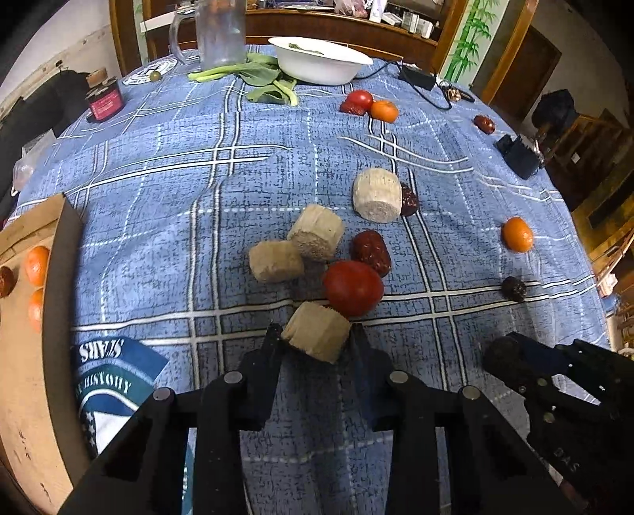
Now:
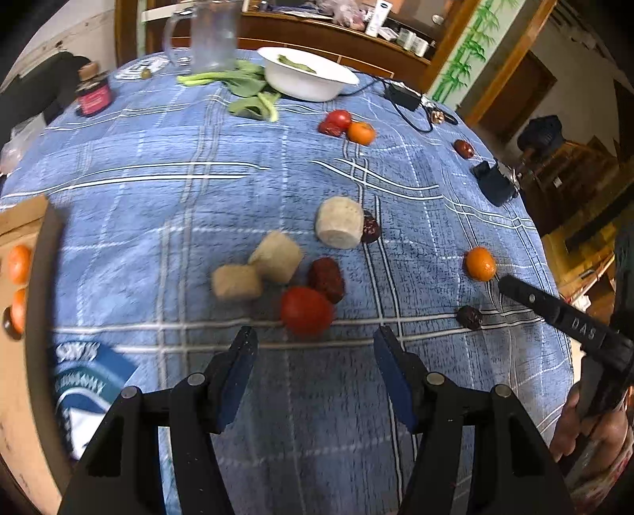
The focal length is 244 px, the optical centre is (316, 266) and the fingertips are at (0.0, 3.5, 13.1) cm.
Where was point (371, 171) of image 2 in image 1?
[400, 146]
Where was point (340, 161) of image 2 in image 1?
[368, 137]
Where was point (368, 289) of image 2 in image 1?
[413, 262]
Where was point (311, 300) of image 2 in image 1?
[359, 273]
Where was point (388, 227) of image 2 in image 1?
[425, 199]
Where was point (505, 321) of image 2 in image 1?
[546, 293]
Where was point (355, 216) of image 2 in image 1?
[393, 186]
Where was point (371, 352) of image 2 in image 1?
[421, 329]
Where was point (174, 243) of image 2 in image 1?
[204, 226]
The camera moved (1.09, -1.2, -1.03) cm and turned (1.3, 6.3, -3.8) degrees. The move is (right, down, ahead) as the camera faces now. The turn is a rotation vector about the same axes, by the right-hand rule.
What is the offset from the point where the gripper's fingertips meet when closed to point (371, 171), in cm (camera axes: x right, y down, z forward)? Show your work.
Match in image 1: (400, 146)
Lens distortion: too large to triangulate
Estimated depth: about 23.5 cm
Right of the camera: about 5.7 cm
Down from the camera: about -9.9 cm
From the fingertips = (right, down, depth) - fingertips = (5.7, -9.9, 23.5) - (0.0, 3.5, 13.1) = (5.7, -13.4, 10.4) cm
Between the fingers? no
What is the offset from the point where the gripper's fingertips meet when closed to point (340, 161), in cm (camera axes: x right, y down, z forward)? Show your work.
Match in image 1: (368, 137)
Lens distortion: too large to triangulate
Estimated depth: about 21.6 cm
Right of the camera: about 2.3 cm
Down from the camera: about -10.0 cm
From the fingertips = (right, down, depth) - fingertips = (2.3, -10.0, 21.6) - (0.0, 3.5, 13.1) = (2.3, -13.5, 8.5) cm
Between the fingers? no
